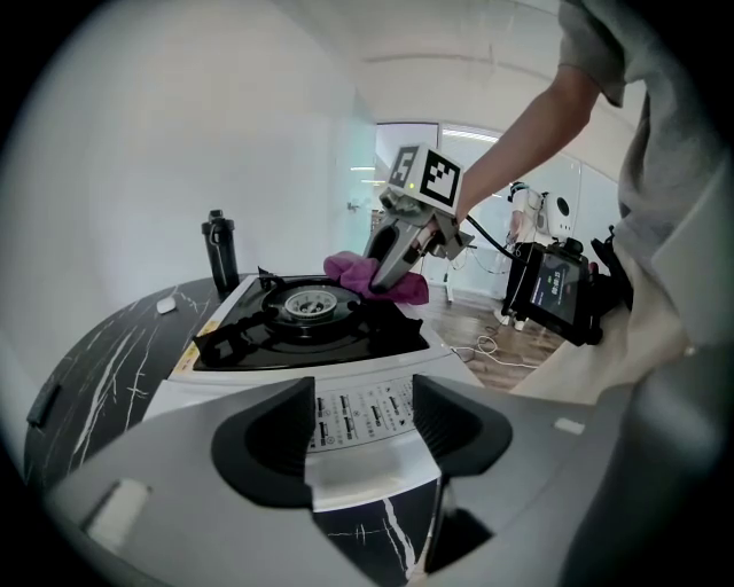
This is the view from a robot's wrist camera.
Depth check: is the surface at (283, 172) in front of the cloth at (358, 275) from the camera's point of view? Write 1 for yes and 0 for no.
0
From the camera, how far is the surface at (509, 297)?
That's 166.5 centimetres.
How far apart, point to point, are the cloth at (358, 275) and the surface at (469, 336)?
Around 174.5 centimetres.
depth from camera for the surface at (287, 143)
Looks like 92.0 centimetres.
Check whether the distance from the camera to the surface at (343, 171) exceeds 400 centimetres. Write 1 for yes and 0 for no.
0
